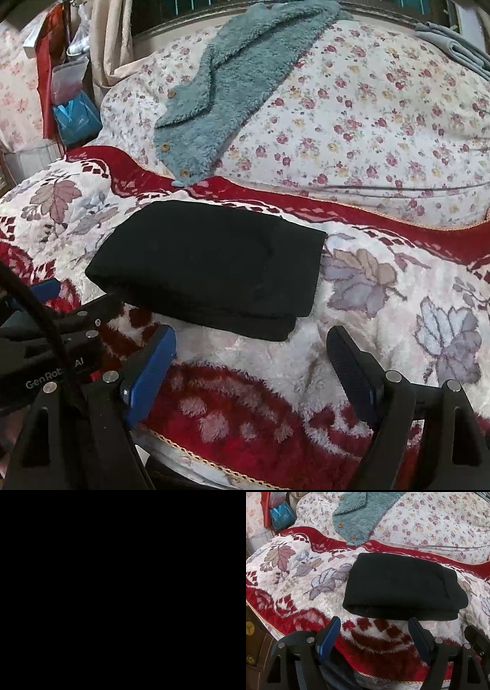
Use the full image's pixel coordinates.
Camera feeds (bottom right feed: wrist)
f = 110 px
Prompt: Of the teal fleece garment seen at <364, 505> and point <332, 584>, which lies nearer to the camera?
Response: point <332, 584>

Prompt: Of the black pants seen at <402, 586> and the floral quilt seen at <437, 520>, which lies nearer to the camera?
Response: the black pants

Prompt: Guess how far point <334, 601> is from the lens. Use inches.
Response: 8.4 in

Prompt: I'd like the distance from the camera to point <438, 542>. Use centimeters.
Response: 41.5 cm

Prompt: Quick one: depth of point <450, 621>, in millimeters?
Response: 186 mm

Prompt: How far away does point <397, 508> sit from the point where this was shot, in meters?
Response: 0.422 m

